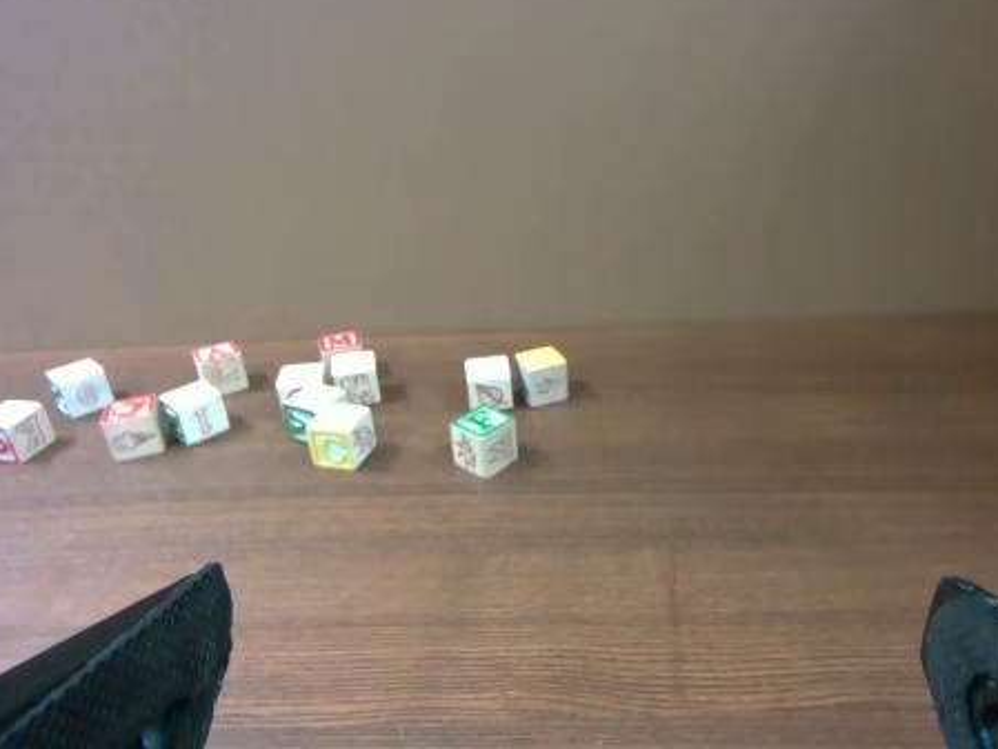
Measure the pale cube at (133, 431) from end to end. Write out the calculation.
Actual size ≈ 3.8 cm
Edge pixels: (126, 401), (139, 457)
Size in the image = √((139 − 126)² + (457 − 401)²) = 57 px
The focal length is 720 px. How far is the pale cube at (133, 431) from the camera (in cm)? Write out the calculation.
Distance = focal length × actual size / size in the image = 720 × 3.8 / 57 = 48.0 cm
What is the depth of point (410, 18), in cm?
53.1
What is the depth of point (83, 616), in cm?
34.4
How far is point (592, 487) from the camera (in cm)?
42.8
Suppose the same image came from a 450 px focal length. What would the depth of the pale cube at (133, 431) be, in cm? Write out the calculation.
Distance = focal length × actual size / size in the image = 450 × 3.8 / 57 = 30.0 cm
